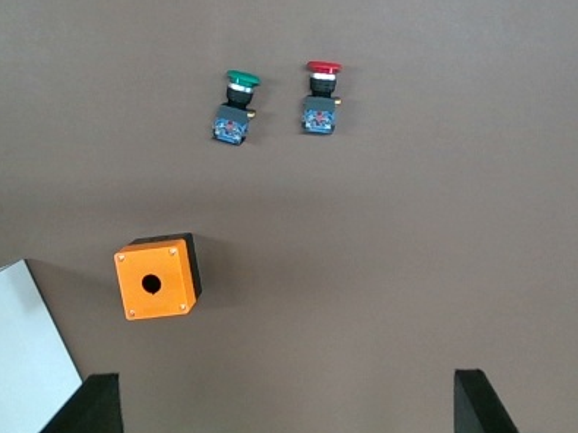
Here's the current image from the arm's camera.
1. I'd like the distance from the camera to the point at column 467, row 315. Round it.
68 cm
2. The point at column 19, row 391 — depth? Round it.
62 cm
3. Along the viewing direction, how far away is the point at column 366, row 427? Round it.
73 cm
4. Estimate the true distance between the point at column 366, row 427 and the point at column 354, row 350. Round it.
11 cm
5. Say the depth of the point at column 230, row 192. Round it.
67 cm
